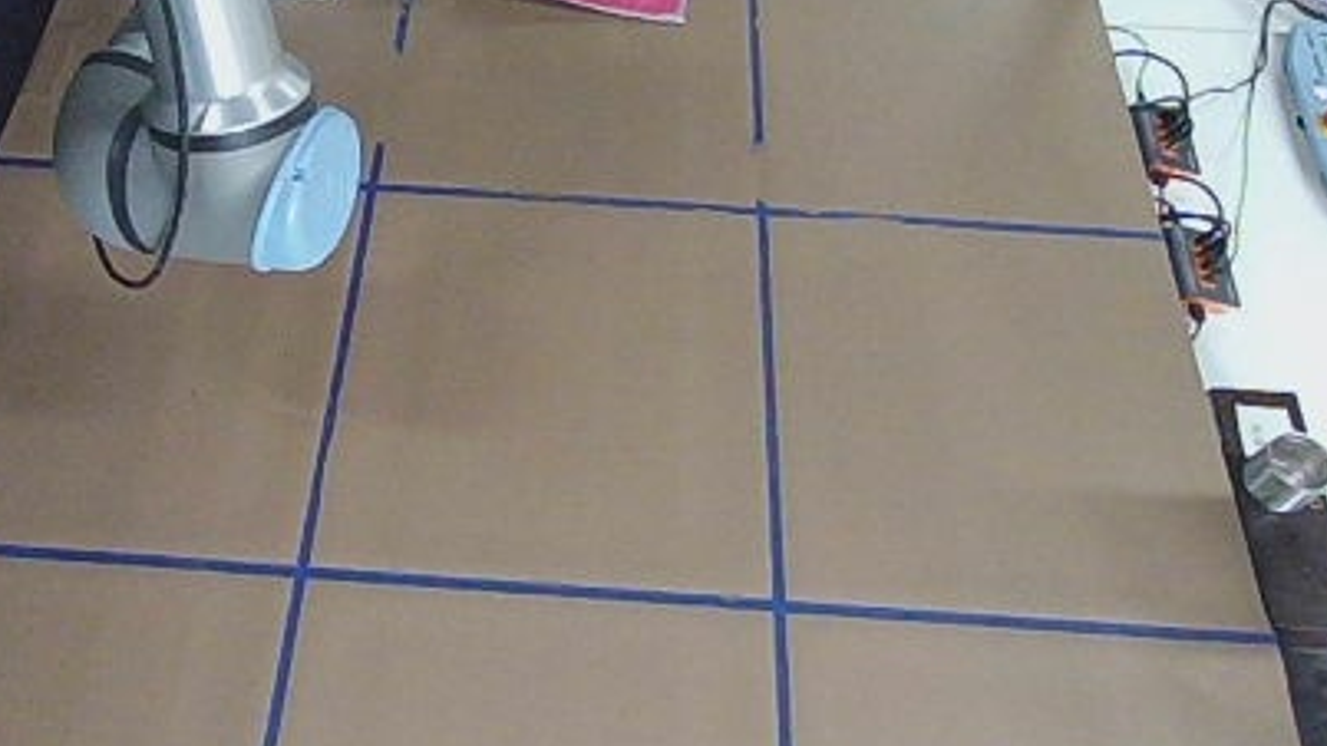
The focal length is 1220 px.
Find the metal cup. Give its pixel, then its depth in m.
(1285, 473), 1.080 m
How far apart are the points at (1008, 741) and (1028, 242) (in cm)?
48.8
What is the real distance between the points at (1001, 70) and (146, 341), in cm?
94.8
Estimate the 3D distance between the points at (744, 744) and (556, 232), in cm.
50.4
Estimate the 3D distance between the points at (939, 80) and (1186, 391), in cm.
41.3
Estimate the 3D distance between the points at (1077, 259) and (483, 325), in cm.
59.0
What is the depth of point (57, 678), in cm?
97.4
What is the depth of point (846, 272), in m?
1.192
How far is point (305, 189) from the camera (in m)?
0.809
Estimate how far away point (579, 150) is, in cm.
128.3
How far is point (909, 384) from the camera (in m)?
1.127
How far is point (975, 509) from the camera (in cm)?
105.7
